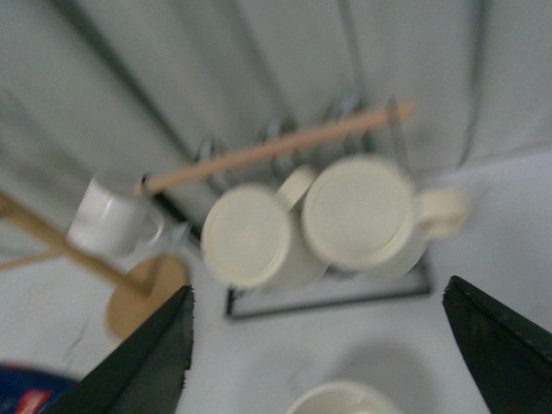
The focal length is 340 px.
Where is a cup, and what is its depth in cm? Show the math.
Location: (254, 245)
Edge pixels: (255, 184), (269, 286)
Apparent size = sqrt((269 - 255)**2 + (286 - 184)**2) = 103 px
Real size ~ 7.0 cm
Distance from the camera = focal length * real size / apparent size = 340 * 7.0 / 103 = 23.1 cm
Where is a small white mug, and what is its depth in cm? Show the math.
Location: (366, 220)
Edge pixels: (360, 270), (400, 171)
Apparent size = sqrt((400 - 360)**2 + (270 - 171)**2) = 107 px
Real size ~ 6.2 cm
Distance from the camera = focal length * real size / apparent size = 340 * 6.2 / 107 = 19.7 cm
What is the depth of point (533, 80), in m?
0.310
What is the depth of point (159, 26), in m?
0.244
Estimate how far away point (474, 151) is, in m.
0.369
